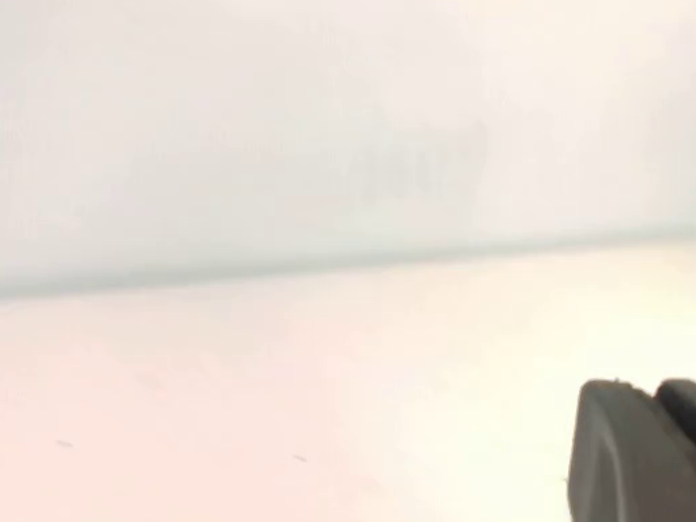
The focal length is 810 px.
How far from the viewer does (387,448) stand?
0.55 metres

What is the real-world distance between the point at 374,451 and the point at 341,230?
0.32m

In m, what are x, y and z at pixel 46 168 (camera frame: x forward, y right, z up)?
(0.697, -0.256, 0.078)

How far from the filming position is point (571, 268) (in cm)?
88.8

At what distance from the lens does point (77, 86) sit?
0.68 m

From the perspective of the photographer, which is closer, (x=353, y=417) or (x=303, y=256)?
(x=353, y=417)

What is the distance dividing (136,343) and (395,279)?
0.28m

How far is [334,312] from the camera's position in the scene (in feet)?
2.37

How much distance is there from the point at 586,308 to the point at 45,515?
539 millimetres

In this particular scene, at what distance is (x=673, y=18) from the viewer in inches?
33.90

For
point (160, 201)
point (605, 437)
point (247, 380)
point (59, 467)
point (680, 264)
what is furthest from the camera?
point (680, 264)

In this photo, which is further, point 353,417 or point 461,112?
point 461,112

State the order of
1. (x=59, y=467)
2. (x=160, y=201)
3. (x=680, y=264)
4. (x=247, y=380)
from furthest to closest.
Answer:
(x=680, y=264) → (x=160, y=201) → (x=247, y=380) → (x=59, y=467)

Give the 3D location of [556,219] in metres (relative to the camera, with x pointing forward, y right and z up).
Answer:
(0.926, 0.234, 0.046)

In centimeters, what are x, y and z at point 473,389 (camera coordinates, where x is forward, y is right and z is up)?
(63.4, 9.7, -10.0)

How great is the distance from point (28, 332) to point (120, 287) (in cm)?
10.5

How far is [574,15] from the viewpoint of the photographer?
0.81 metres

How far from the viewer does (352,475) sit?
517mm

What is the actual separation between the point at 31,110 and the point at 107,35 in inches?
3.46

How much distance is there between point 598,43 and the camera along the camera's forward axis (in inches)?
33.07

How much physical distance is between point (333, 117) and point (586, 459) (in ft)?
2.22

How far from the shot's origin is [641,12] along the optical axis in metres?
0.84
